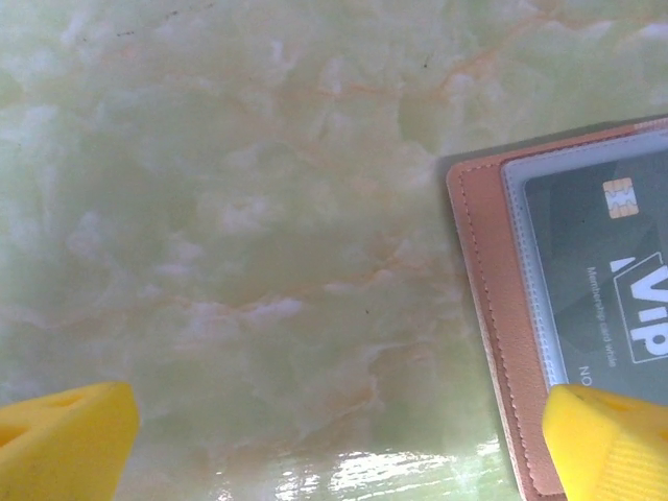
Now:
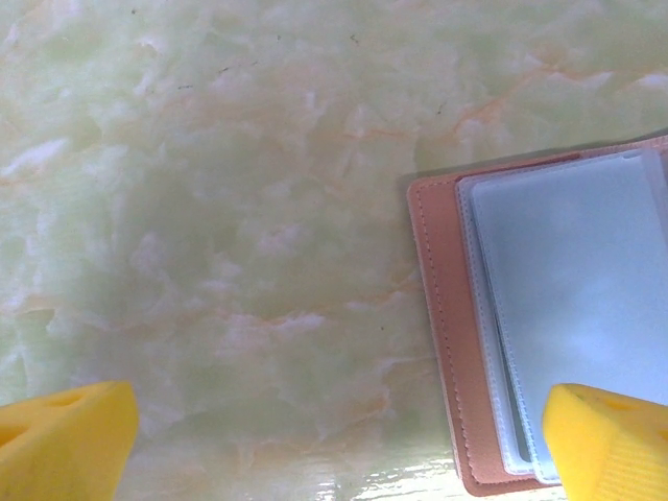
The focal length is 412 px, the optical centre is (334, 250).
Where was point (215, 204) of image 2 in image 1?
[169, 174]
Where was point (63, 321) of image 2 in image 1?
out of view
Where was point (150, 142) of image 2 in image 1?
[86, 101]
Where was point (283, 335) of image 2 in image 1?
[255, 324]
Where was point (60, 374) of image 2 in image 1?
out of view
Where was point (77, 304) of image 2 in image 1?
[5, 297]
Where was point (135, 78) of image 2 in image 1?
[61, 22]
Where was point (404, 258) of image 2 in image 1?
[389, 232]
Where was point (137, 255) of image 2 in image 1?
[76, 237]
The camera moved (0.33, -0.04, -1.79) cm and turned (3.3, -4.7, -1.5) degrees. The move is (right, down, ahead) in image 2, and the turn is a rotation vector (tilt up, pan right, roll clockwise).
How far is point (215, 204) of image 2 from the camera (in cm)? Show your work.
Match in image 1: (169, 174)
Lens distortion: small
With the camera's turn undone = (169, 174) rotated by (-3.3, 4.7, 1.5) degrees = (210, 196)
Parallax in y = 196 - 204 = -8 px, too small to triangulate
Depth ≈ 15.2 cm
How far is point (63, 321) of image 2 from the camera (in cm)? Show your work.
Match in image 1: out of view, so can't triangulate
Depth ≈ 15.3 cm
